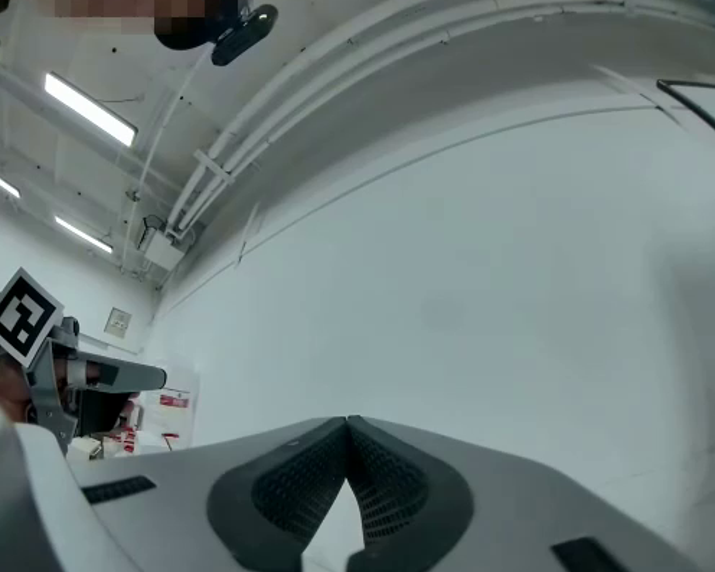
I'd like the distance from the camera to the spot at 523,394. approximately 34.3cm
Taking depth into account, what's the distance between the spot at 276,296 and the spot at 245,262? approximately 63.3cm
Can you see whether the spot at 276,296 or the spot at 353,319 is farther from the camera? the spot at 276,296
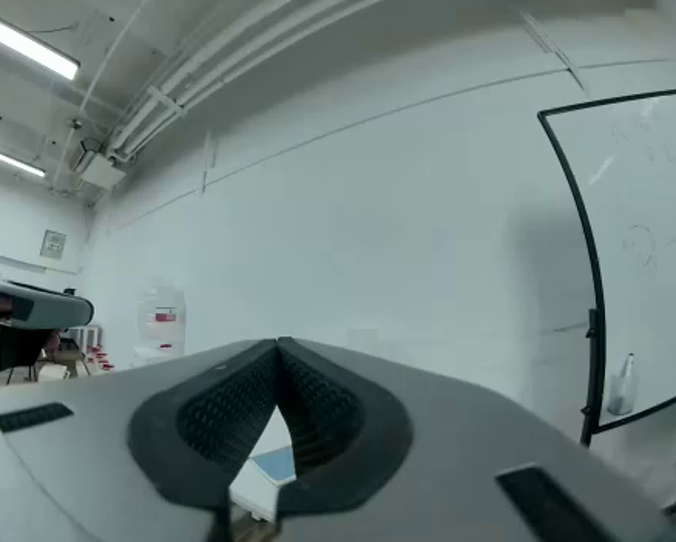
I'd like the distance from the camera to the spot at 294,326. approximately 116.0cm
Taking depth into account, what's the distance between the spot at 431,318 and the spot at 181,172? approximately 245.8cm
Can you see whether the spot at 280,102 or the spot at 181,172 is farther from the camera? the spot at 181,172
